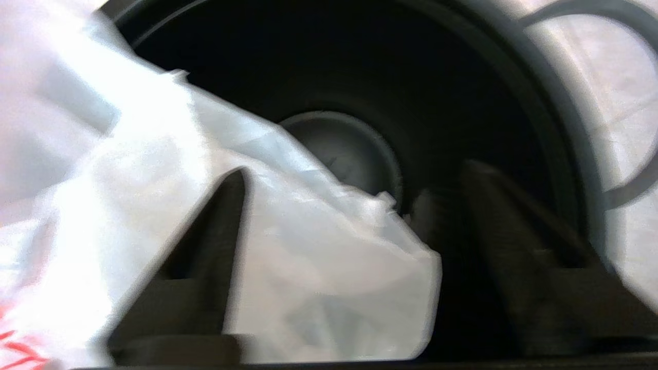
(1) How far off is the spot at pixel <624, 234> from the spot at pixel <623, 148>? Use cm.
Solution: 10
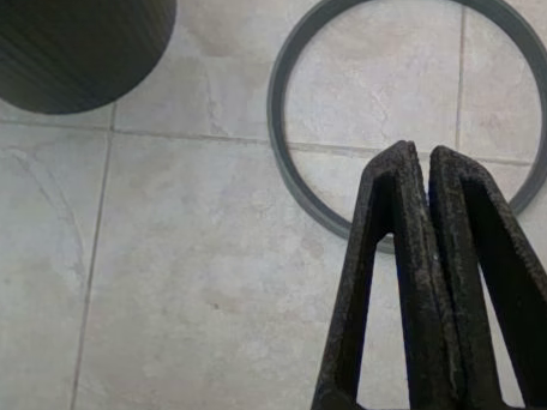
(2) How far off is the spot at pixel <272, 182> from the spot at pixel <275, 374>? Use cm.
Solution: 16
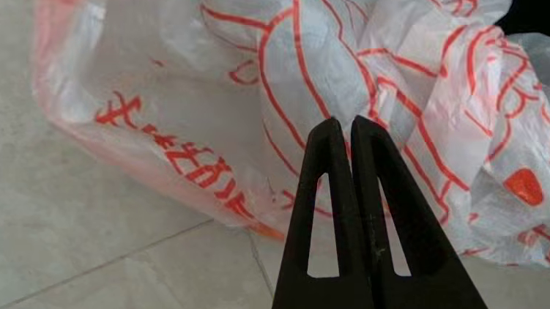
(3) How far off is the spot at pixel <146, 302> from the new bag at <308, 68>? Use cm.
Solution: 35
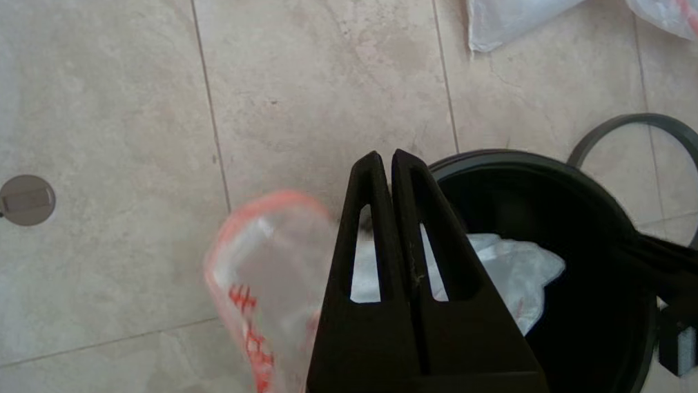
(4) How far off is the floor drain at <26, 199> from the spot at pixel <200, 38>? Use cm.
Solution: 28
